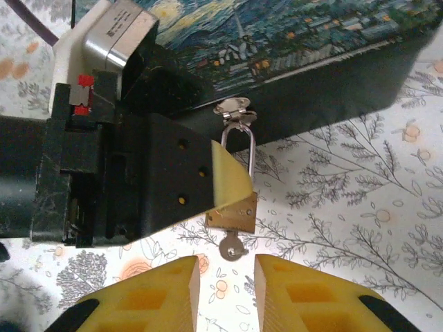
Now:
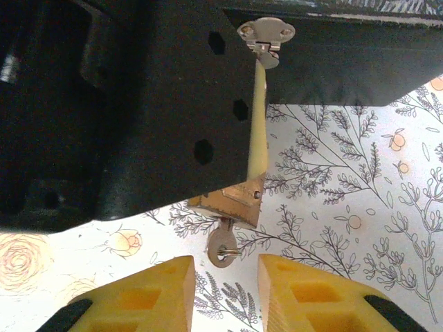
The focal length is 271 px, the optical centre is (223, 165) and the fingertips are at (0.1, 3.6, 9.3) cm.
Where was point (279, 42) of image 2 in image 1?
[244, 107]
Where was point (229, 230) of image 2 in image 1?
[235, 238]
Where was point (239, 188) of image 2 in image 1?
[231, 210]
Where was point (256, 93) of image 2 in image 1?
[214, 159]
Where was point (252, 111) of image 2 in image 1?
[212, 169]
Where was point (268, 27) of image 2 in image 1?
[230, 103]
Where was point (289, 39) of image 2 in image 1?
[249, 103]
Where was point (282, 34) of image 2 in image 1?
[242, 103]
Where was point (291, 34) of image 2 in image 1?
[247, 101]
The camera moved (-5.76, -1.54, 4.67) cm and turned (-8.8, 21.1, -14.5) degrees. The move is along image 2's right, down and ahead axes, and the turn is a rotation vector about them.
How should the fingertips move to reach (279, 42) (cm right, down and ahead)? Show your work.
In image 1: (244, 107)
Lens distortion: small
With the camera's turn undone = (244, 107) rotated by (8.8, -21.1, 14.5) degrees = (162, 54)
Disparity in x = 162 - 279 = -117 px
Pixels from centre = 162 - 223 = -61 px
Depth = (focal length × move right - pixels from centre × move ahead) / disparity = (271 × (-5.76) - (-61) × 4.67) / (-117) = (-1560.96 - (-284.87)) / (-117) = -1276.09 / (-117) = 10.9 cm
Right of the camera = (x - centre x) × depth / focal length = (279 - 223) × 10.9 / 271 = 2.3 cm
Down from the camera = (y - centre y) × depth / focal length = (42 - 165) × 10.9 / 271 = -4.9 cm
Offset = (right, down, depth) - fingertips = (2.3, -4.9, 10.9) - (0.1, 3.6, 9.3) = (2.2, -8.5, 1.6) cm
Between the fingers? no
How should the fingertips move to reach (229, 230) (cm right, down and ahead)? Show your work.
In image 1: (235, 238)
Lens distortion: small
With the camera's turn undone = (235, 238) rotated by (8.8, -21.1, 14.5) degrees = (120, 186)
Disparity in x = 120 - 229 = -109 px
Pixels from centre = 120 - 223 = -103 px
Depth = (focal length × move right - pixels from centre × move ahead) / disparity = (271 × (-5.76) - (-103) × 4.67) / (-109) = (-1560.96 - (-481.01)) / (-109) = -1079.95 / (-109) = 9.9 cm
Right of the camera = (x - centre x) × depth / focal length = (229 - 223) × 9.9 / 271 = 0.2 cm
Down from the camera = (y - centre y) × depth / focal length = (230 - 165) × 9.9 / 271 = 2.4 cm
Offset = (right, down, depth) - fingertips = (0.2, 2.4, 9.9) - (0.1, 3.6, 9.3) = (0.1, -1.2, 0.6) cm
Between the fingers? maybe
